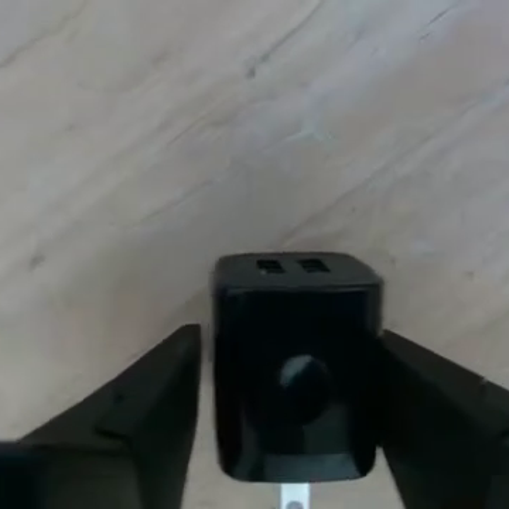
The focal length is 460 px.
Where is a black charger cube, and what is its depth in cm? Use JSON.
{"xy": [294, 299], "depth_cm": 8.1}
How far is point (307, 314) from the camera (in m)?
0.08
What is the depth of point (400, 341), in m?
0.09
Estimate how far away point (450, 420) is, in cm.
6.7
